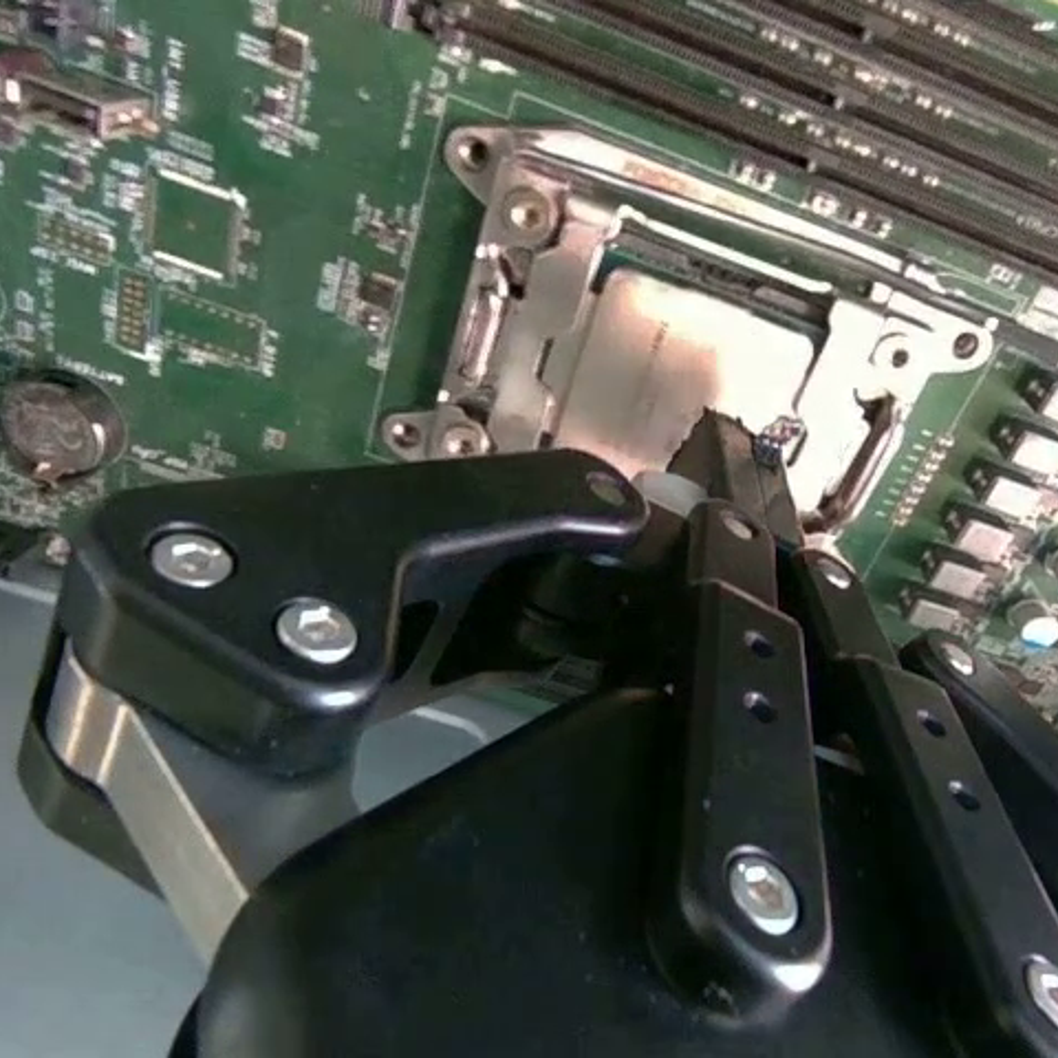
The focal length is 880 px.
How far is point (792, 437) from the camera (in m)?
0.171
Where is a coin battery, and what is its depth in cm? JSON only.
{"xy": [54, 422], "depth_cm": 16.9}
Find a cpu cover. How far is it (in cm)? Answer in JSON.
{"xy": [534, 223], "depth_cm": 14.7}
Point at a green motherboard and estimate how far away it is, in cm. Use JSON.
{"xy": [247, 245], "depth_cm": 15.7}
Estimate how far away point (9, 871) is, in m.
0.144
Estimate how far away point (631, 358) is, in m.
0.156
